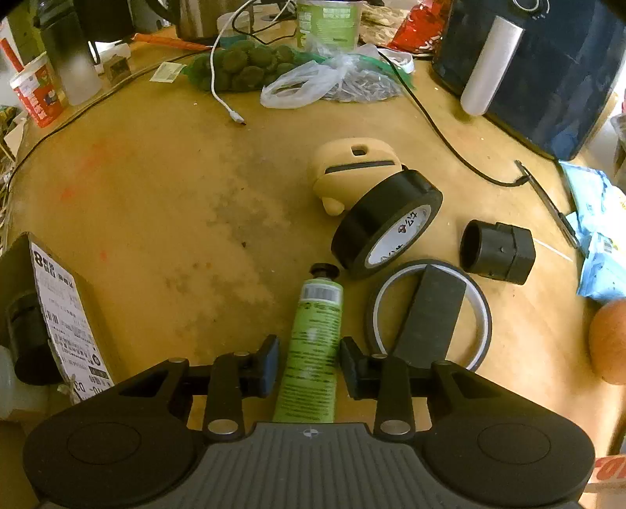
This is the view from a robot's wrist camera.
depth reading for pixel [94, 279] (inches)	7.2
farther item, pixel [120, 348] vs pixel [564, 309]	pixel [564, 309]
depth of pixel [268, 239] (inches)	8.0
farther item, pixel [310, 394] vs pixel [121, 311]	pixel [121, 311]
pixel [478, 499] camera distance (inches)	1.4
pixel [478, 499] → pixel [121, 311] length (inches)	8.8
